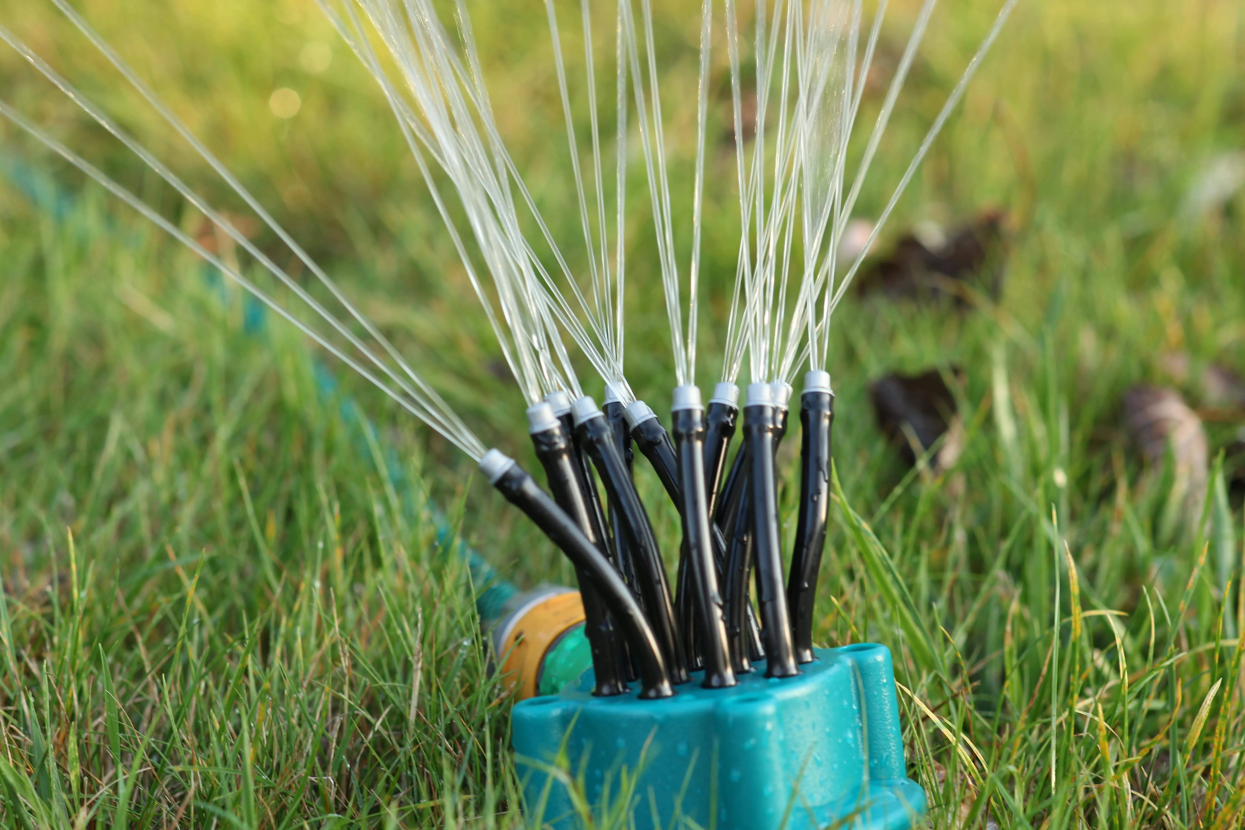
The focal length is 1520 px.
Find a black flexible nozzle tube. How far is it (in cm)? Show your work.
Position in the image: (700, 538)
Edges: (682, 386), (717, 687)
Span in the image = sqrt((717 - 682)^2 + (687 - 386)^2) = 303 px
Physical span ≈ 7.8 cm
Depth = focal length * physical span / span in the image = 1520 * 7.8 / 303 = 39.1 cm
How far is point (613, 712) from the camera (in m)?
0.379
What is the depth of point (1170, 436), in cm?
63.6
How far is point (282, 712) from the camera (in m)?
0.461
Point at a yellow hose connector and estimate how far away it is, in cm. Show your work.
Position in the image: (534, 636)
Edges: (502, 683), (565, 589)
Span in the image = sqrt((565 - 502)^2 + (683 - 589)^2) = 113 px
Physical span ≈ 3.5 cm
Depth = focal length * physical span / span in the image = 1520 * 3.5 / 113 = 47.1 cm
